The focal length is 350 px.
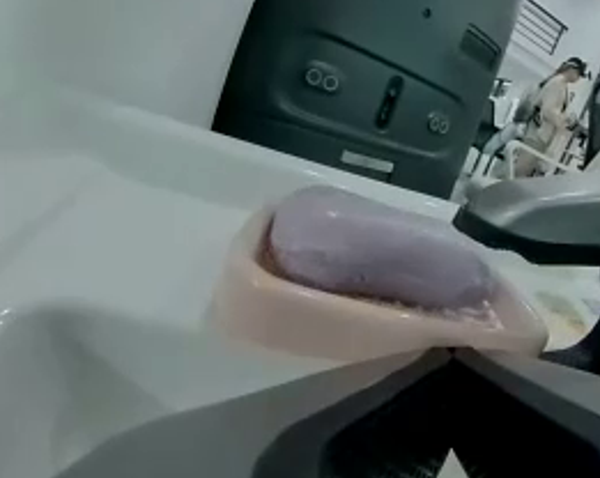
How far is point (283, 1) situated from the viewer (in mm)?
402

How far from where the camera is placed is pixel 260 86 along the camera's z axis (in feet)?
1.49

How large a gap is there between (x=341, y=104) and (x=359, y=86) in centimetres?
3.9

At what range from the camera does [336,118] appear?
19.47 inches

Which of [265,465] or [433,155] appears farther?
[433,155]

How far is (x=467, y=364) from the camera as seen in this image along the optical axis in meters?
0.09

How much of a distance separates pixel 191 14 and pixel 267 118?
0.17 m

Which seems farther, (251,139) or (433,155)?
(433,155)

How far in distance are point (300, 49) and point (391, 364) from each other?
0.44 metres

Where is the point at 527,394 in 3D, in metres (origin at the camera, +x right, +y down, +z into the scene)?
(0.049, 0.040, 0.068)

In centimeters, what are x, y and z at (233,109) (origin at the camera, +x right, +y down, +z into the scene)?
(-9.5, -16.7, 46.5)

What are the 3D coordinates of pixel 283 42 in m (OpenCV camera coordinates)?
(-0.036, -0.253, 0.429)

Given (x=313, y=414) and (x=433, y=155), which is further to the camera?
(x=433, y=155)

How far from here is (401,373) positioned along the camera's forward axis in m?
0.09

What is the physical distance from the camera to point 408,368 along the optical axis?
95 millimetres

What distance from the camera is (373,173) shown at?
561 mm

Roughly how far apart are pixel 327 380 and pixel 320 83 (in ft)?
1.46

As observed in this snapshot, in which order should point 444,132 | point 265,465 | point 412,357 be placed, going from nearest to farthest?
point 265,465, point 412,357, point 444,132

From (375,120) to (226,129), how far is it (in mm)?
220

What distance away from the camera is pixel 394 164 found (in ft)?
1.86

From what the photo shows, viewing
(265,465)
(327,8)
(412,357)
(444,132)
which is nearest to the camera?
(265,465)

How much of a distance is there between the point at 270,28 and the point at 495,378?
1.533 ft

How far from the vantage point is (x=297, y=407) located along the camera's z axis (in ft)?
0.27
